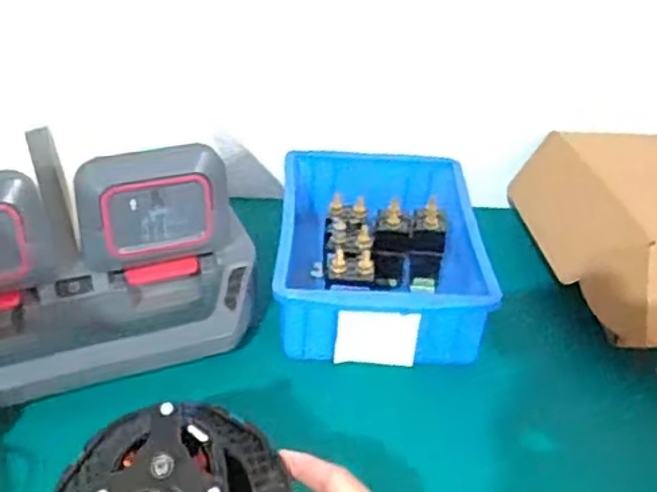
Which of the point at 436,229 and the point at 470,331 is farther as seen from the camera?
the point at 436,229

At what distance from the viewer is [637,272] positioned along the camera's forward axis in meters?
0.595

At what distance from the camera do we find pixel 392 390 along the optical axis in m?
0.600

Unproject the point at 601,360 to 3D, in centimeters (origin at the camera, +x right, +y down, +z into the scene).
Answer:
(21.9, 9.2, 59.8)

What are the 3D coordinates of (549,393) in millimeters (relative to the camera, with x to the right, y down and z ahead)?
(174, 116, 586)

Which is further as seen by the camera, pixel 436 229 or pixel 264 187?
pixel 264 187

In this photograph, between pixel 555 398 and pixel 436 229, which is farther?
pixel 436 229

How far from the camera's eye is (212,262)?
614 millimetres

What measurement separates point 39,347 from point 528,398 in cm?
37.6

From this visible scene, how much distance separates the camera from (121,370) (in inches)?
22.80

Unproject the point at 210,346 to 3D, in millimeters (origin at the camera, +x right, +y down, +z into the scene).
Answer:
(-92, 78, 592)

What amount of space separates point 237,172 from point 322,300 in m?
0.277

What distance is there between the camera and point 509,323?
641mm

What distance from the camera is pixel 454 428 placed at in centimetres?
57.8

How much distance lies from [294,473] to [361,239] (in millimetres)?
242

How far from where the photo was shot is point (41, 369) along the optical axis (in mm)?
550

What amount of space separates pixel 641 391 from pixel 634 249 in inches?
4.46

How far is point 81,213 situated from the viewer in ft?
1.836

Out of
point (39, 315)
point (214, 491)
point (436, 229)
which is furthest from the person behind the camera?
point (436, 229)

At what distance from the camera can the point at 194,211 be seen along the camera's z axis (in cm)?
56.9

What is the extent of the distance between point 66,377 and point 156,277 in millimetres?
99

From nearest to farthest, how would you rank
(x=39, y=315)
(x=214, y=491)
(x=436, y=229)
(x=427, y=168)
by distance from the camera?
(x=214, y=491) < (x=39, y=315) < (x=436, y=229) < (x=427, y=168)

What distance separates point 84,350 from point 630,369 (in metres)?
0.421
